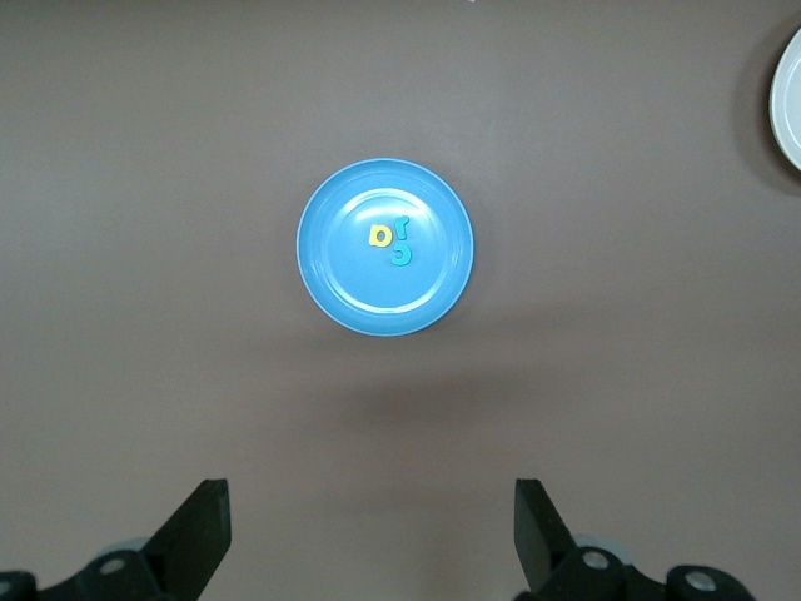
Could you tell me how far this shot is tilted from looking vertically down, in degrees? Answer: 9
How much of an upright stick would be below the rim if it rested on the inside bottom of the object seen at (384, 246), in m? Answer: 0.019
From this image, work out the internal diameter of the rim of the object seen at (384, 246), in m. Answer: 0.187
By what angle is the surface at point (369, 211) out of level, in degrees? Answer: 1
